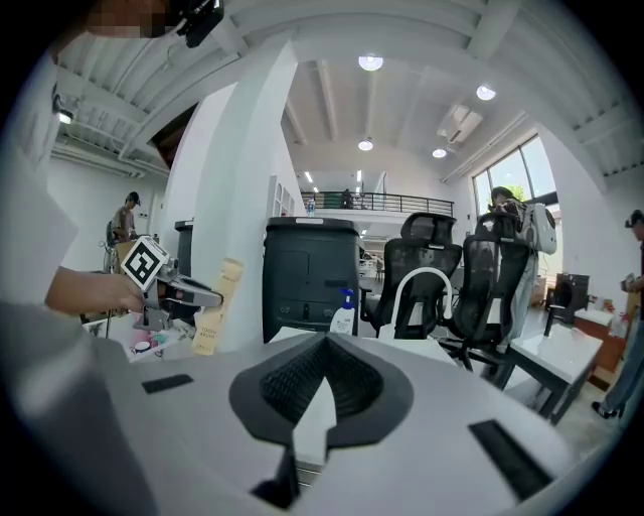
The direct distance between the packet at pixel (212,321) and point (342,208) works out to 6.31 m.
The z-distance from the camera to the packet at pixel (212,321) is 0.25 m.
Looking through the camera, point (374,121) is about 4.08 m away.
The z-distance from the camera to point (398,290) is 0.50 m.
